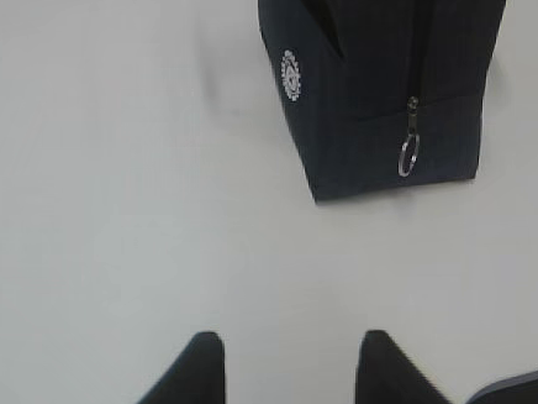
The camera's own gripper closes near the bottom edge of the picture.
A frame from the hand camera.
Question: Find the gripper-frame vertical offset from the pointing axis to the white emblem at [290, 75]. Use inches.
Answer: Up: 0.7 inches.

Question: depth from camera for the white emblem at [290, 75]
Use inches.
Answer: Approximately 16.1 inches.

